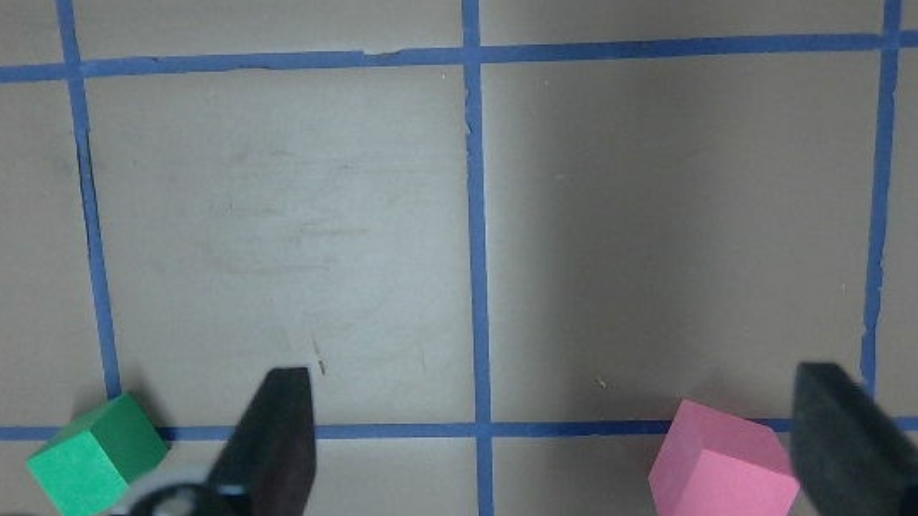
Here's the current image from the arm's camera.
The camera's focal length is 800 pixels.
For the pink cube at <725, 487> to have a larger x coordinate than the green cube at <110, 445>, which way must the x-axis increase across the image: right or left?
right
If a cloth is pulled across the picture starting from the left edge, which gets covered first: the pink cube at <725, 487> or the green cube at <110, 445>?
the green cube
